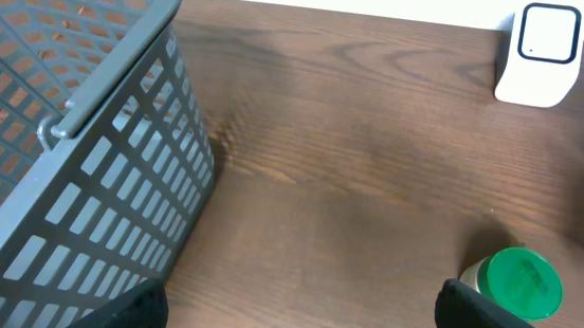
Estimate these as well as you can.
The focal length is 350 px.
the green-lidded jar distance along gripper axis: 17.5 cm.
the green-lidded jar lateral side: Right.
